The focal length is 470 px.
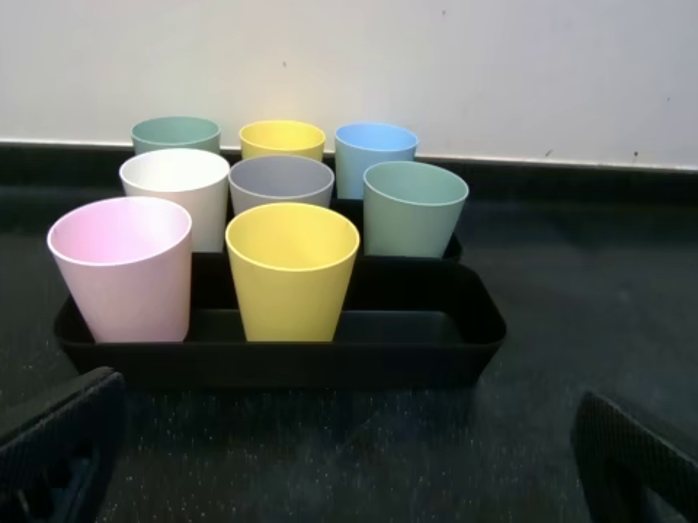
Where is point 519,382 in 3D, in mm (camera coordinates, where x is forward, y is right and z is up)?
(306, 109, -78)

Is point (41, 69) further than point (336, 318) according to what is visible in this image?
Yes

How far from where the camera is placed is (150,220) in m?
0.277

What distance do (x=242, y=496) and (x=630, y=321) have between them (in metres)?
0.315

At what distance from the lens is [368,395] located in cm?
28.5

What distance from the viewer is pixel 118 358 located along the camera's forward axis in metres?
0.249

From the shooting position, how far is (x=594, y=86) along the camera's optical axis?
1.577ft

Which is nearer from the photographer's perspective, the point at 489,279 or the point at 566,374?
the point at 566,374

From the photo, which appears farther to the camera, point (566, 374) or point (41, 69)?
point (41, 69)

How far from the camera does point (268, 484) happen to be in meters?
0.230

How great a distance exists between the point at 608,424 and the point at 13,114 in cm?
54.3

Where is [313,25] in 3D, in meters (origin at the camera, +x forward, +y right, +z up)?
(0.416, -0.032, 0.210)

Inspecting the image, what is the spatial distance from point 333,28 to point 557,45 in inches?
8.43

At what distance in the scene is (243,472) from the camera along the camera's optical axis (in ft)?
0.766

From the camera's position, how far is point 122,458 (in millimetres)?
232

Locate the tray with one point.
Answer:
(454,342)

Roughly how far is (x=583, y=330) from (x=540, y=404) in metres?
0.095

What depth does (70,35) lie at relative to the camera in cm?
40.8
